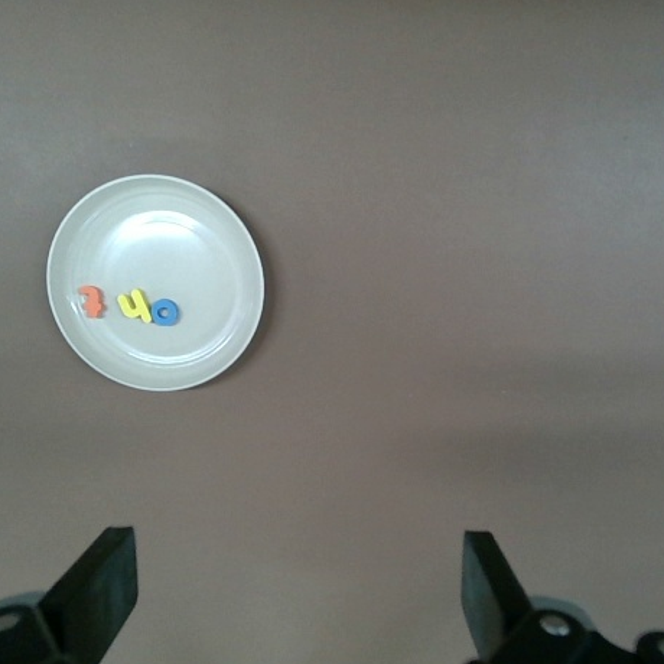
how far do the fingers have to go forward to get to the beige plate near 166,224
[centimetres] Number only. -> 38
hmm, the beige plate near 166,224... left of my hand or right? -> left
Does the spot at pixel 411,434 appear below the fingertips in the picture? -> no
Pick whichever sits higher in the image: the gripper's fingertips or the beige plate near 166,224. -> the beige plate near 166,224
